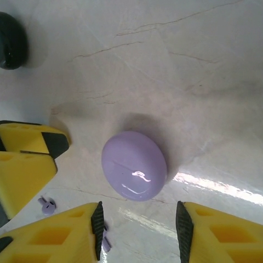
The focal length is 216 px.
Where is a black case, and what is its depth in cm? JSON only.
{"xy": [6, 39], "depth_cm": 18.5}
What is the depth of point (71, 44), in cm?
16.5
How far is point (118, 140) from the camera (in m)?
0.14
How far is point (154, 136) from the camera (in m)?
0.14
